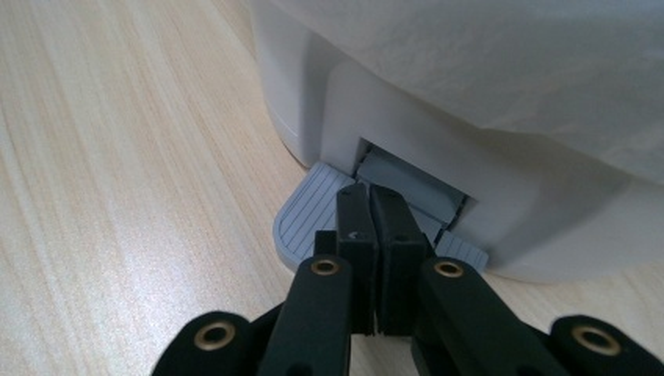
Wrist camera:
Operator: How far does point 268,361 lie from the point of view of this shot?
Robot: Estimated at 4.7 centimetres.
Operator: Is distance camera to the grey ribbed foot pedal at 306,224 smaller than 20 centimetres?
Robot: yes
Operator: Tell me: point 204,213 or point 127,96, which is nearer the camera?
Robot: Pretty sure it's point 204,213.
